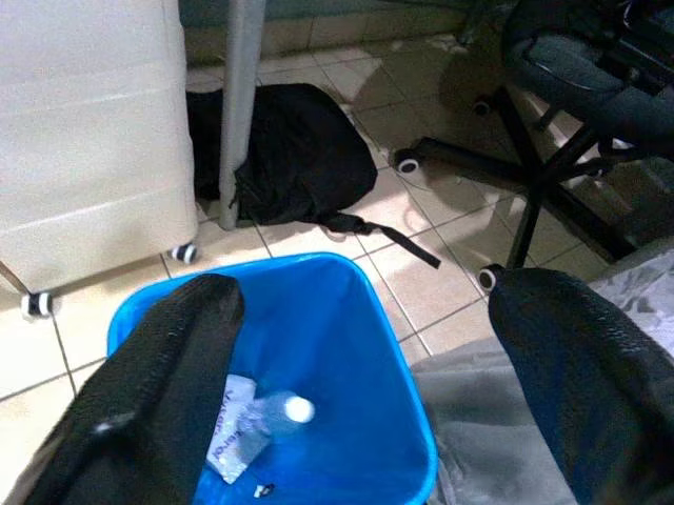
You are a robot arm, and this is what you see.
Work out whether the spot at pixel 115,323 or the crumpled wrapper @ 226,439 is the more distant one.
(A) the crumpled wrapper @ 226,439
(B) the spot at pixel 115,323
(A) the crumpled wrapper @ 226,439
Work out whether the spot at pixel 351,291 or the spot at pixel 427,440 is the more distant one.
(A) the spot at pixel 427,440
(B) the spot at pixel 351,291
(B) the spot at pixel 351,291
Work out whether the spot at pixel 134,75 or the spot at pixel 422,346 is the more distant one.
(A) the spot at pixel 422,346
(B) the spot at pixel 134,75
(A) the spot at pixel 422,346
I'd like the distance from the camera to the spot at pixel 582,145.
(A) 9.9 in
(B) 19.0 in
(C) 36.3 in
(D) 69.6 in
(C) 36.3 in
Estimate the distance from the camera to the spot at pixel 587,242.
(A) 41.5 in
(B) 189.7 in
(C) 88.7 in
(A) 41.5 in
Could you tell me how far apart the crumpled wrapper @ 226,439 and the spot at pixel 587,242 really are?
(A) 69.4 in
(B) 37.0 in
(B) 37.0 in
